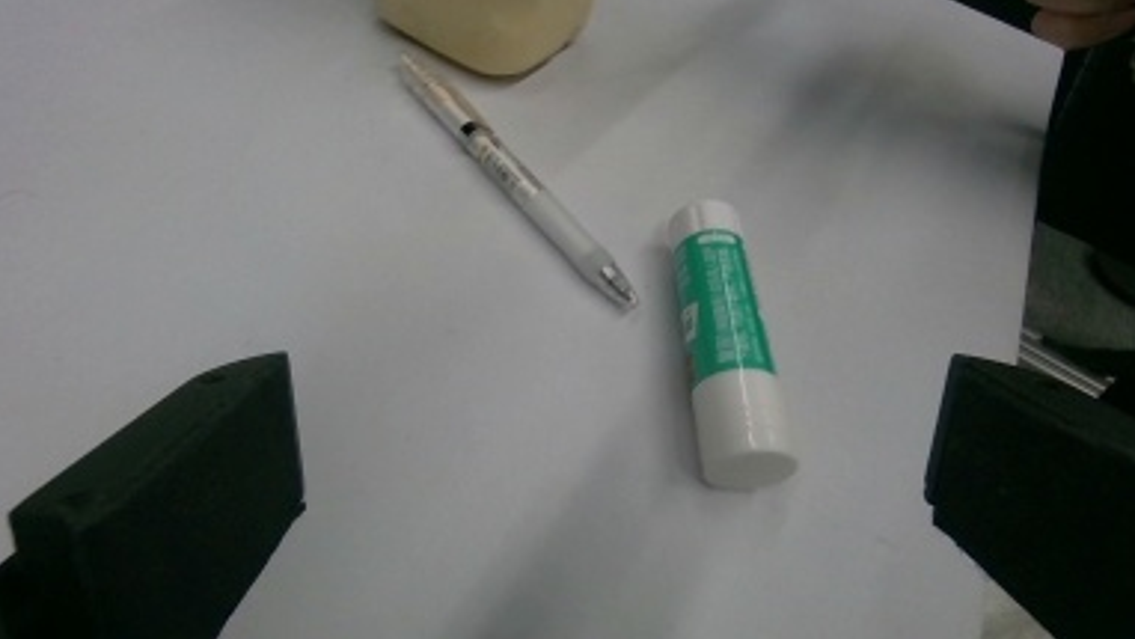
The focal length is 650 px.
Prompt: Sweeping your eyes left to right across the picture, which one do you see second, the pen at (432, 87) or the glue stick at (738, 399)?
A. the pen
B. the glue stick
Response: B

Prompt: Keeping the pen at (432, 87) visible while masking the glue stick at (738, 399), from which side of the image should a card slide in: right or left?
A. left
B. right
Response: B

